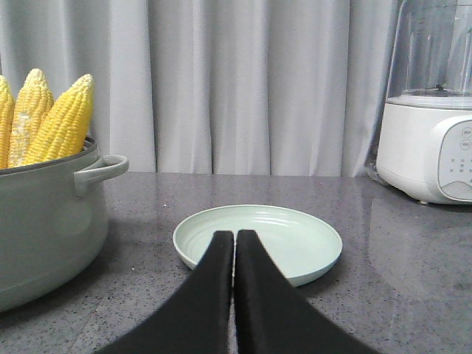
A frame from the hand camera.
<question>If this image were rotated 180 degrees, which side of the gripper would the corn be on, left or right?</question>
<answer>Right.</answer>
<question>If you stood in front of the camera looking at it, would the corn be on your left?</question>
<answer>No.</answer>
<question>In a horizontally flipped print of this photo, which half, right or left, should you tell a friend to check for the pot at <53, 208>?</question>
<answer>Right.</answer>
